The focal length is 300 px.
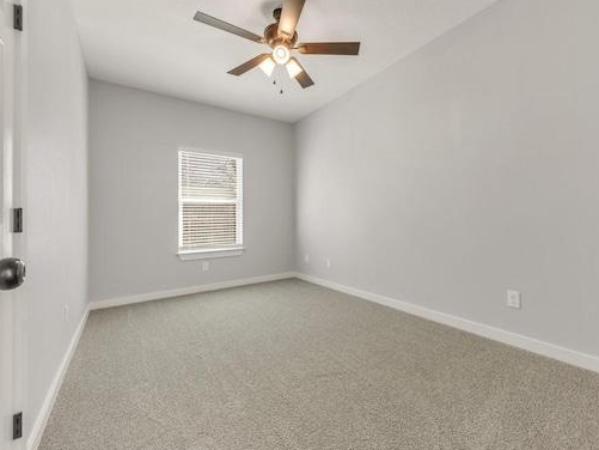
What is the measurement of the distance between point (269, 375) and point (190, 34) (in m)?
2.85

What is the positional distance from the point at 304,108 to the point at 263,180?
48.8 inches

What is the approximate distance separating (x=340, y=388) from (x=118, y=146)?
3.61 m

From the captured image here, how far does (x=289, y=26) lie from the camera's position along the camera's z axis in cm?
220

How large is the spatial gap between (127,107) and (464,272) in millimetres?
4138

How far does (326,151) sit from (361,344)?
278 cm

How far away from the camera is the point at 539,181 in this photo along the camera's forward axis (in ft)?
6.60

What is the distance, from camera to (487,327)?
2360mm

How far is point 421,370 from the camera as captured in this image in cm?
191

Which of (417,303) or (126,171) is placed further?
(126,171)

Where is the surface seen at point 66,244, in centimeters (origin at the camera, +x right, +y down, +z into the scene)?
(-152, 13, 218)

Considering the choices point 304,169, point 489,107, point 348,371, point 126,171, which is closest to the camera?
point 348,371

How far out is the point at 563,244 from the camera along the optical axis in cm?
190

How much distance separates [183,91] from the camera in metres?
3.94

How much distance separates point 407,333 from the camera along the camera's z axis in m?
2.54

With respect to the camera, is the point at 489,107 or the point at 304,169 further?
the point at 304,169

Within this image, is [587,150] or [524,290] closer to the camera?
[587,150]

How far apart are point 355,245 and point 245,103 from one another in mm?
2458

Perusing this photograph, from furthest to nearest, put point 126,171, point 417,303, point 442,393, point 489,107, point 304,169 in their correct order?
point 304,169 → point 126,171 → point 417,303 → point 489,107 → point 442,393

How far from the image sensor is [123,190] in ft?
12.6

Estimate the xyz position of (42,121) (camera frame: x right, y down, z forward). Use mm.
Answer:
(-1200, -489, 1565)

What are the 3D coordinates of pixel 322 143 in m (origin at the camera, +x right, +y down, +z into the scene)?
(0.35, -1.19, 4.40)

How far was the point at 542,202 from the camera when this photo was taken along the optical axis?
2001 mm
